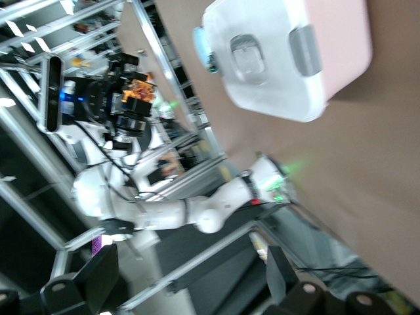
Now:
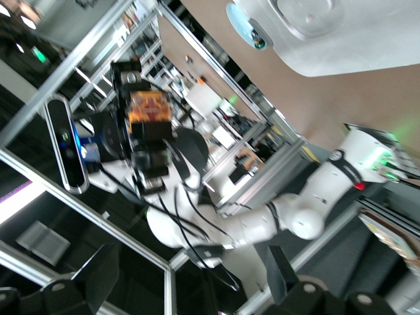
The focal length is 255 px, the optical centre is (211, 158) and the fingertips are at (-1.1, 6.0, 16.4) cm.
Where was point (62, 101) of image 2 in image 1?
[60, 60]
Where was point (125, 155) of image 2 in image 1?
[105, 116]
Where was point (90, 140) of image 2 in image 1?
[70, 98]
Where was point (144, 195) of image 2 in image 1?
[112, 149]
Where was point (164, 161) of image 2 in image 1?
[139, 128]
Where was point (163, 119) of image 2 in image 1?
[147, 101]
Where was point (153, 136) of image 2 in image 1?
[139, 109]
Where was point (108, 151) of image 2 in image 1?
[86, 110]
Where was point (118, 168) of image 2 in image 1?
[86, 126]
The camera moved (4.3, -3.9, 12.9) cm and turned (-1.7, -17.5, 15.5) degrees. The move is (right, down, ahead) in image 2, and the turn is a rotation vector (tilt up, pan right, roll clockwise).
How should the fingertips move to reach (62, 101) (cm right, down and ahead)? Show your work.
Same point in image 1: (60, 60)
Lens distortion: small
Corrected for the turn = (60, 60) rotated by (1.7, 17.5, -15.5) degrees = (132, 94)
Shift in x = 132 - 62 = 70 px
Pixels from centre = 132 - 211 = -79 px
Depth = (focal length * move right - pixels from centre * move ahead) / shift = (255 * 4.3 - (-79) * 12.9) / 70 = (1096.5 - (-1019.1)) / 70 = 2115.6 / 70 = 30.2 cm
Right of the camera ≈ -17.9 cm
Down from the camera ≈ -6.9 cm
Offset = (right, down, depth) - fingertips = (-17.9, -6.9, 30.2) - (-1.1, 6.0, 16.4) = (-16.8, -12.9, 13.8) cm
Would the fingertips close on that exact spot? no
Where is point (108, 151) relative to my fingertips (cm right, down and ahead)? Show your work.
Same point in image 1: (86, 110)
Lens distortion: small
Corrected for the turn = (86, 110) rotated by (1.7, 17.5, -15.5) degrees = (163, 129)
Shift in x = 163 - 108 = 55 px
Pixels from centre = 163 - 211 = -48 px
Depth = (focal length * move right - pixels from centre * move ahead) / shift = (255 * 4.3 - (-48) * 12.9) / 55 = (1096.5 - (-619.2)) / 55 = 1715.7 / 55 = 31.2 cm
Right of the camera = (x - centre x) * depth / focal length = (108 - 211) * 31.2 / 255 = -12.6 cm
Down from the camera = (y - centre y) * depth / focal length = (151 - 158) * 31.2 / 255 = -0.9 cm
Offset = (right, down, depth) - fingertips = (-12.6, -0.9, 31.2) - (-1.1, 6.0, 16.4) = (-11.5, -6.9, 14.8) cm
Would the fingertips close on that exact spot? no
